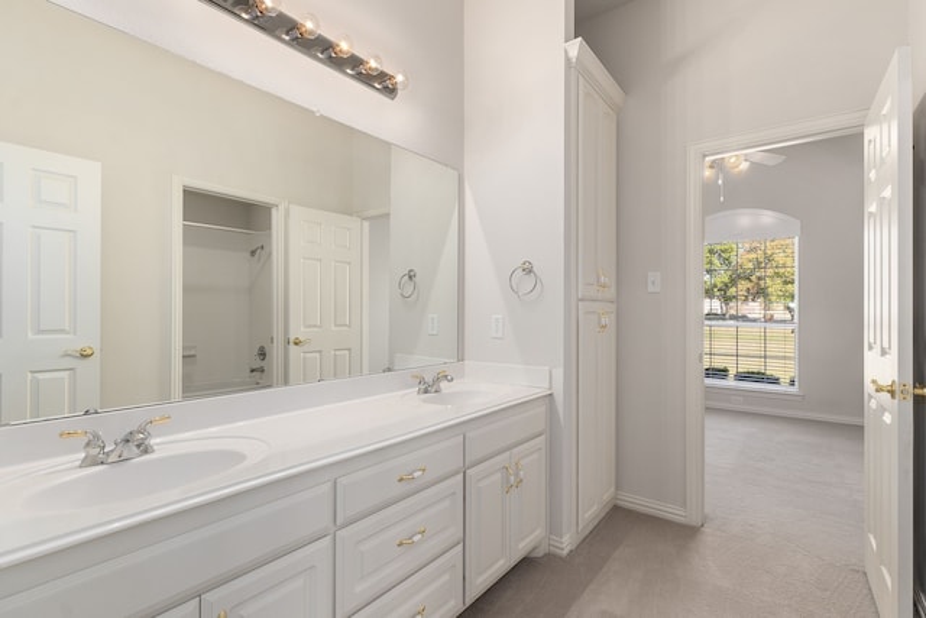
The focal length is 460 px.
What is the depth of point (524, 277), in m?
2.355
